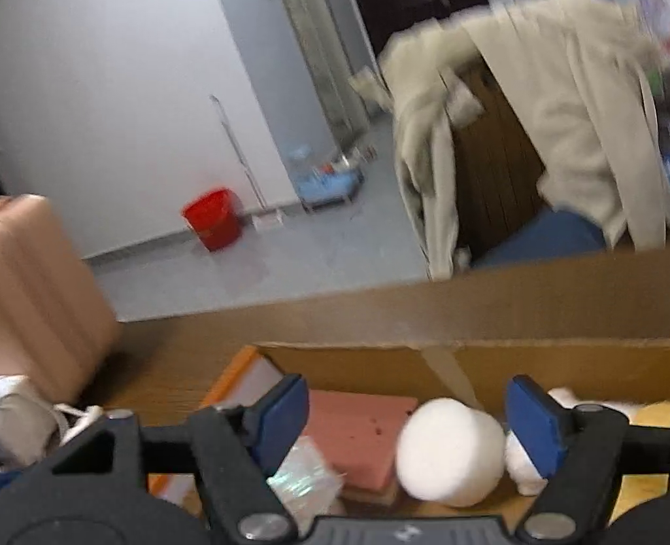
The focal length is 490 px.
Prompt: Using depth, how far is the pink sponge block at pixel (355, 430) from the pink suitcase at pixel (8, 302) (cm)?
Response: 40.4

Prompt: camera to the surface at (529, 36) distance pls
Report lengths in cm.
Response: 74.5

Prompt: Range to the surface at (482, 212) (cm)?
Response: 91.3

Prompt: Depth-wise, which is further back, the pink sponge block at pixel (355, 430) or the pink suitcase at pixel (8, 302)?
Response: pink suitcase

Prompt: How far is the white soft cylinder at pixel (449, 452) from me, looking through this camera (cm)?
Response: 24.0

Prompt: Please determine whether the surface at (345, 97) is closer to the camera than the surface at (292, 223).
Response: no

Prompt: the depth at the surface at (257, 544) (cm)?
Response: 5.4

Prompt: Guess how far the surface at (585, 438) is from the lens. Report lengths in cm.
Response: 7.7

